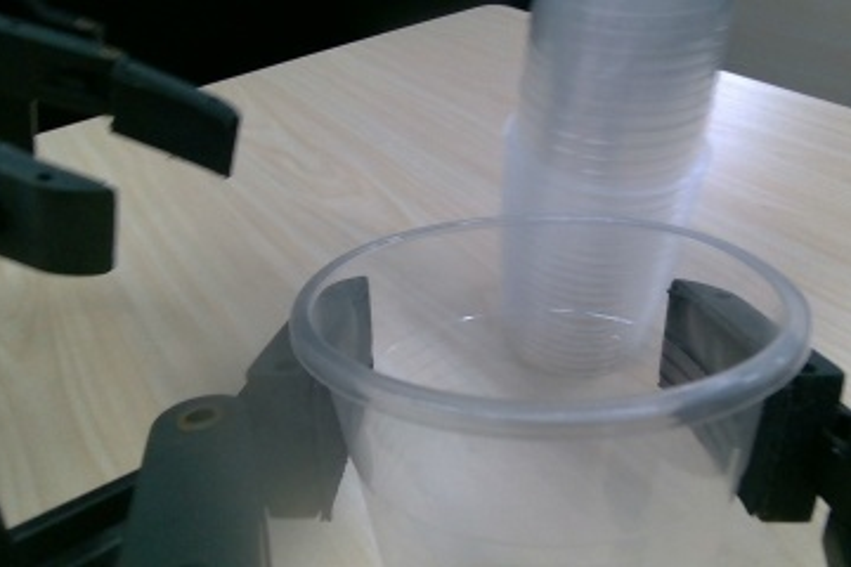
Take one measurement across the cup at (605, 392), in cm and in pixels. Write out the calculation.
True size ~ 6.0 cm
Opposite edges: (334, 392), (769, 392)
Size in pixels = 769 - 334 = 435 px
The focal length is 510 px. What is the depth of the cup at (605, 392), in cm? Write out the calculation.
Distance from the camera = focal length * true size / size in pixels = 510 * 6.0 / 435 = 7.0 cm
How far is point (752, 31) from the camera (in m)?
1.43
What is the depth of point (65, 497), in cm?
18.1
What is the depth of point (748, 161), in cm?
33.9
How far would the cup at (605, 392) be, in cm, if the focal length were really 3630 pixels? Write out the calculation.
Distance from the camera = focal length * true size / size in pixels = 3630 * 6.0 / 435 = 50.1 cm
